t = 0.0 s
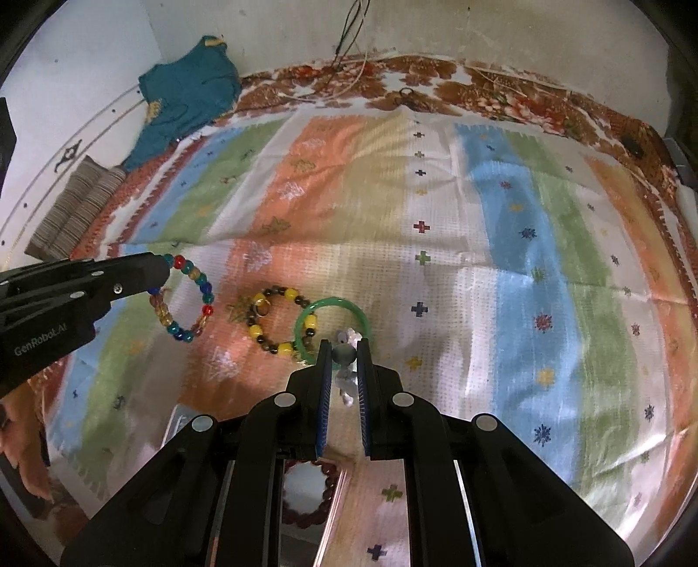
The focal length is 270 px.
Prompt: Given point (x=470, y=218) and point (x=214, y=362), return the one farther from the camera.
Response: Probably point (x=470, y=218).

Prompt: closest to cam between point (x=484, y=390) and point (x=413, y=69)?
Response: Going with point (x=484, y=390).

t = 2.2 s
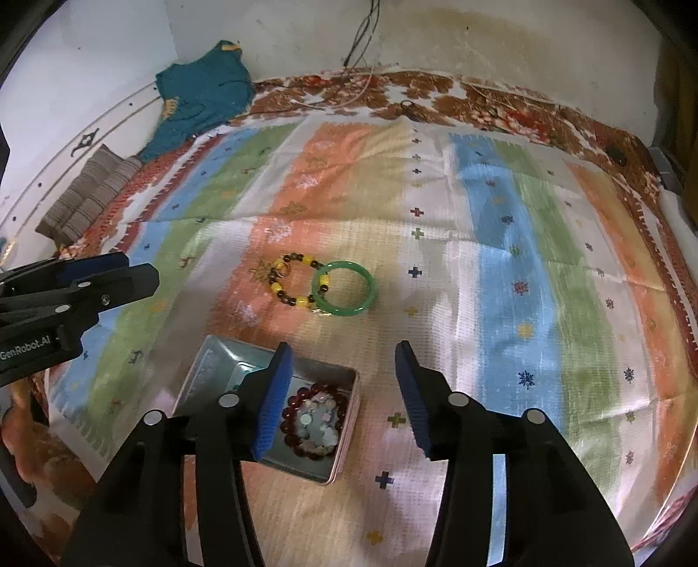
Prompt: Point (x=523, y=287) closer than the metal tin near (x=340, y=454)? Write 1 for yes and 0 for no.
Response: 0

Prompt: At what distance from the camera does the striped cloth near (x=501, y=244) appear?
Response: The camera is 32.2 centimeters from the striped cloth near (x=501, y=244).

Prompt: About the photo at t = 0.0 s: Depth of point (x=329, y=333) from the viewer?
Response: Somewhere near 26.0 centimeters.

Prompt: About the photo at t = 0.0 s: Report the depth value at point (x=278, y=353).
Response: The depth is 25.3 centimeters.

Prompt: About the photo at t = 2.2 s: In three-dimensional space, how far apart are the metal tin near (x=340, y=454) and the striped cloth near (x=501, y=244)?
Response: Just about 32.1 centimeters.

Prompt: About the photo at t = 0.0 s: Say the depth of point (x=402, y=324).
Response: About 25.3 centimeters.

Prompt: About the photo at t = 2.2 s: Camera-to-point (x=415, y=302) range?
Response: Somewhere near 29.0 centimeters.

